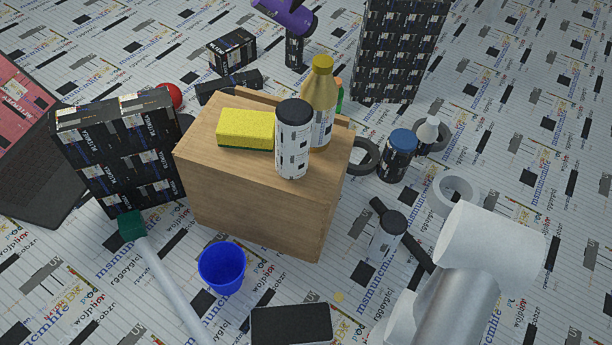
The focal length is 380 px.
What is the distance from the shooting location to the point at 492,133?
103.2 centimetres

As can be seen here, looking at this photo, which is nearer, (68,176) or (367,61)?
(68,176)

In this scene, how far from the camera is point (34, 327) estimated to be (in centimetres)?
67.8

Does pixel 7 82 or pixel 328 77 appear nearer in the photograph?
pixel 328 77

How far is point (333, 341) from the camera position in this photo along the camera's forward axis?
696 millimetres

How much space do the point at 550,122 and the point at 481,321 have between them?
2.894ft

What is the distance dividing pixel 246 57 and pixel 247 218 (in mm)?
578

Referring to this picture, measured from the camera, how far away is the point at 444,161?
3.161 ft

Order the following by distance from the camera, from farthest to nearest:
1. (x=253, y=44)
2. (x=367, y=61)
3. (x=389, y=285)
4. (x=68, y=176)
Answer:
(x=253, y=44) > (x=367, y=61) > (x=68, y=176) > (x=389, y=285)

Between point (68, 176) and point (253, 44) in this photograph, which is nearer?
point (68, 176)

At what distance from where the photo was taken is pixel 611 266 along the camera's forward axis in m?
0.821

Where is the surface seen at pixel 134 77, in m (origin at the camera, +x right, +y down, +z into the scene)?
(-0.481, -0.268, 1.071)

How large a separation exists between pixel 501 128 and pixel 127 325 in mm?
1010

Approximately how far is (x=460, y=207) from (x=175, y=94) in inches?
30.04

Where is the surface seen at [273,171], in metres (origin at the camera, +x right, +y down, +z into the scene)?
(-0.053, -0.002, 0.620)

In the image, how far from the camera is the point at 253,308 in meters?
0.714

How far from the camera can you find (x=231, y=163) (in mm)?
625

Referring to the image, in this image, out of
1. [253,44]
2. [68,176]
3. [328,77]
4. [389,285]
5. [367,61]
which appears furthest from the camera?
[253,44]

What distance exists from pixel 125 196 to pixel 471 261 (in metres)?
0.653

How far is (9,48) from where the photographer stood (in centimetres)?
110.8

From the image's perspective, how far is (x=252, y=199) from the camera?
65.5 cm

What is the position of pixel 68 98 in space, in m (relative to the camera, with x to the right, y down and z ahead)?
(-0.628, -0.196, 1.007)

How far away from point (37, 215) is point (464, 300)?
0.822 metres
